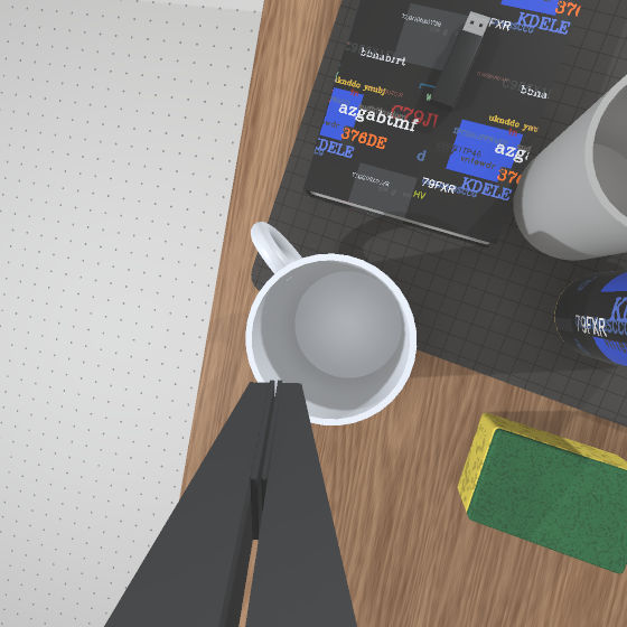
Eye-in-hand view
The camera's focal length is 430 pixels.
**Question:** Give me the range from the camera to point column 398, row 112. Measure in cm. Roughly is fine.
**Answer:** 26 centimeters

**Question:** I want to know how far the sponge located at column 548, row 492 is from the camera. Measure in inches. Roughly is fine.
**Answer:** 10 inches

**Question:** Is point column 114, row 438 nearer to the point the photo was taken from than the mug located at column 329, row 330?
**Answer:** no

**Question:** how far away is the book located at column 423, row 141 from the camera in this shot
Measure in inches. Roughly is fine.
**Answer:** 10 inches

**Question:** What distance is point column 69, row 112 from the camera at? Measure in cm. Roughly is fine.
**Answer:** 131 centimeters

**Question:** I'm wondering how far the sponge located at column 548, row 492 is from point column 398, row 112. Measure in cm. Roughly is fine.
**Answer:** 24 centimeters

